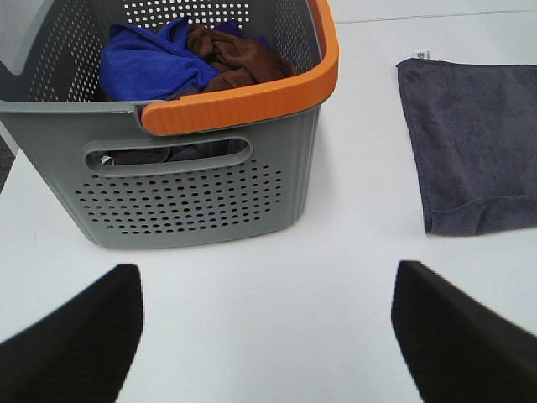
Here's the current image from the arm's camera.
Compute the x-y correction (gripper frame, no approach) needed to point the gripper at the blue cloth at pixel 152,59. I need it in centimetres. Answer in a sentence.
Adjust 12.3 centimetres to the left and 3.7 centimetres up.
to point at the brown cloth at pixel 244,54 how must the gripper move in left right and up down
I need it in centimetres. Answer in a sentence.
1.9 centimetres to the left and 4.2 centimetres up should do it.
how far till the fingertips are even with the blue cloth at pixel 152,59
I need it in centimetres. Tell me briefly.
Looks like 38.5 centimetres.
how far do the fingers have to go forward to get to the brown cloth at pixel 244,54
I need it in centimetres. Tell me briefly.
Approx. 38.5 centimetres.
